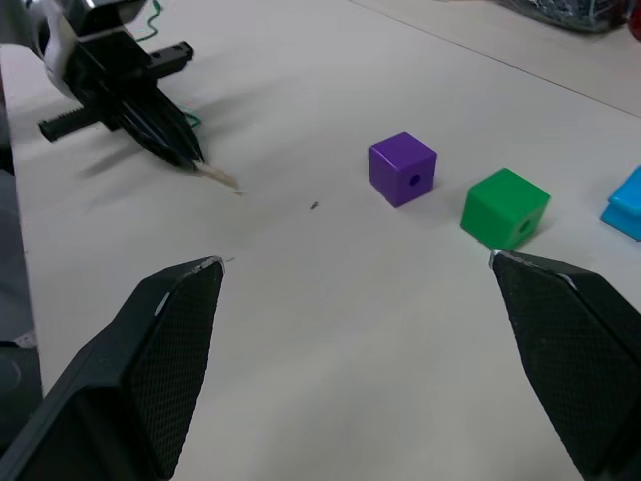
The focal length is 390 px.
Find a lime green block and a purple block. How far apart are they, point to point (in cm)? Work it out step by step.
Lime green block: pixel (504, 207), depth ≈ 18.2 cm
Purple block: pixel (402, 162), depth ≈ 21.1 cm
Difference in the image plane ≈ 4.9 cm
Depth difference = 21.1 − 18.2 = 2.9 cm
Total distance = √(difference in the image plane² + depth difference²) = √(4.9² + 2.9²) = 5.7 cm
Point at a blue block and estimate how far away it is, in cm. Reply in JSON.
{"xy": [622, 214], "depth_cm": 19.3}
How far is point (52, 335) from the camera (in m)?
0.20
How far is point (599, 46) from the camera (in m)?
0.33
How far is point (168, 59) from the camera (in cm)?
27.4
